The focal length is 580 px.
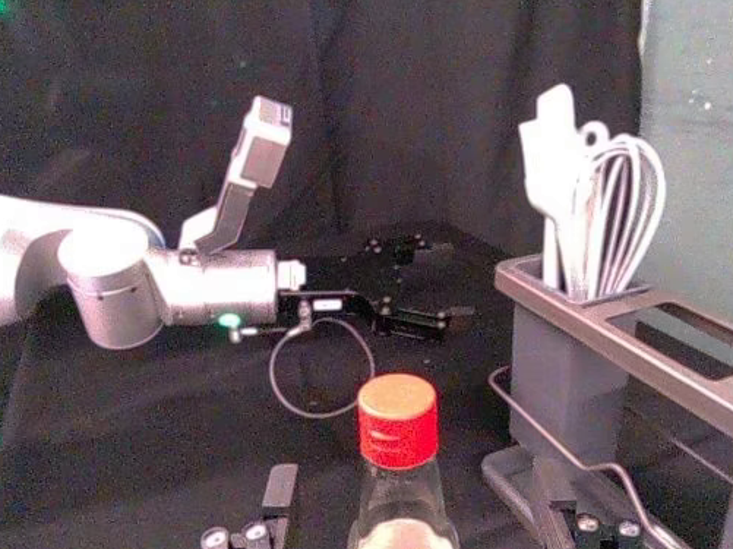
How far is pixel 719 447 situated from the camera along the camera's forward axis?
0.433 m

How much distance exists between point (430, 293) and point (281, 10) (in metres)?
0.424

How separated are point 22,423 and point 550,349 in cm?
44.3

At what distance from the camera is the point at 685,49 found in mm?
804

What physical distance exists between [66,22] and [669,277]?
3.079ft

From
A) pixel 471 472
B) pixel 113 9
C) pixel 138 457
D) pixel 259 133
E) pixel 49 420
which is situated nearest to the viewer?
pixel 259 133

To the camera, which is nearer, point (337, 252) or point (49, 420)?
point (49, 420)

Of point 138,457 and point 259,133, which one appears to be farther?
point 138,457

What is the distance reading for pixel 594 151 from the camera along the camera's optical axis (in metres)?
0.291

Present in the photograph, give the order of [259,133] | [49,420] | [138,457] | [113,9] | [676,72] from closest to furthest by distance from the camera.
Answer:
[259,133] < [138,457] < [49,420] < [113,9] < [676,72]

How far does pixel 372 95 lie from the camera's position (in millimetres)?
851

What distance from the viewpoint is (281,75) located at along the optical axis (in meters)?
0.793

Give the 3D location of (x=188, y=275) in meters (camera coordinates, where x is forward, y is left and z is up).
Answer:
(0.418, 0.129, -0.001)

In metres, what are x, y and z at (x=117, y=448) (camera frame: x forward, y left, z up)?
(0.457, 0.196, -0.137)

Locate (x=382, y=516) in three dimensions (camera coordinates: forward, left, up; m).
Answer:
(0.210, -0.006, -0.088)

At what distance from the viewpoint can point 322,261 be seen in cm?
46.9

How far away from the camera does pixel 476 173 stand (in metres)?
0.939

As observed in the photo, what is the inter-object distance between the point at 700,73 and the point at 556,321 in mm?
686

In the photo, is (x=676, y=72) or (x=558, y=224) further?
(x=676, y=72)

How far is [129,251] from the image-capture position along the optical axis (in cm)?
41.3

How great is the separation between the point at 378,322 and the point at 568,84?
0.638 m

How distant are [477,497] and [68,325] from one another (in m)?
0.504

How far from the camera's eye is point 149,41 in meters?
0.738
